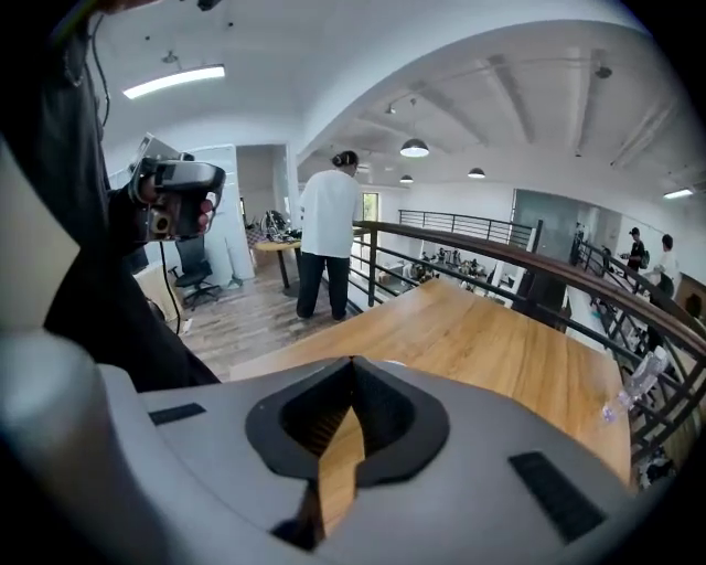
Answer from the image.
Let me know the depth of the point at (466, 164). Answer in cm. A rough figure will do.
Depth: 392 cm.

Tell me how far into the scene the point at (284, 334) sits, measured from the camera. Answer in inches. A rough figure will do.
Maybe 59 in.

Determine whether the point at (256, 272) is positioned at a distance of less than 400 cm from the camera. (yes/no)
Yes

